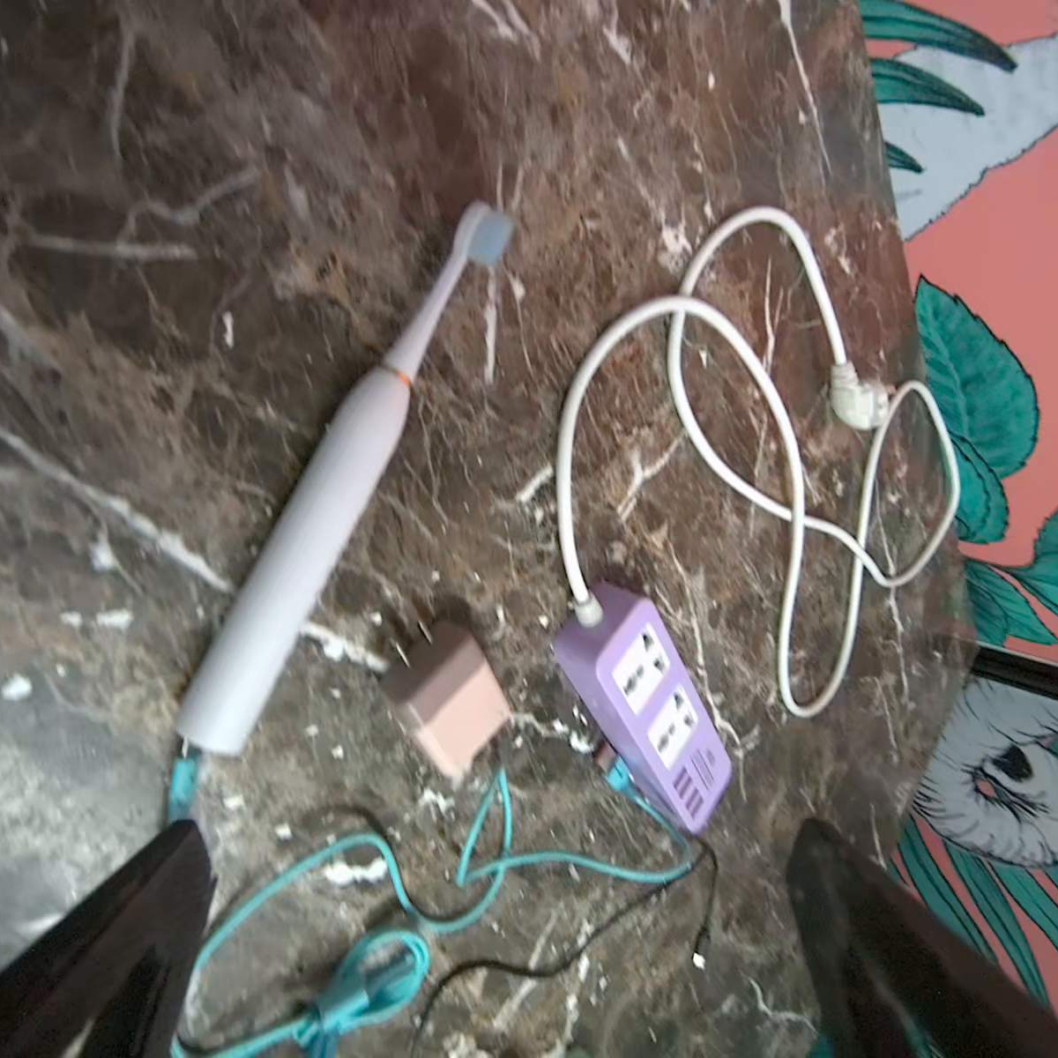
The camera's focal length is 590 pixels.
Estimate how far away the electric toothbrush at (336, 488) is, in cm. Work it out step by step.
Physical size ≈ 20.9 cm
Opposite edges: (200, 747), (485, 205)
Apparent size = √((485 - 200)² + (747 - 205)²) = 612 px
Depth = focal length × physical size / apparent size = 590 × 20.9 / 612 = 20.1 cm
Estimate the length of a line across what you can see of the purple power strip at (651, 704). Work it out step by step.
Physical size ≈ 5.7 cm
Opposite edges: (604, 734), (691, 680)
Apparent size = √((691 - 604)² + (734 - 680)²) = 102 px
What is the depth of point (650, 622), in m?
0.31
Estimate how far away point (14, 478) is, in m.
0.17
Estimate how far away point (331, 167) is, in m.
0.21
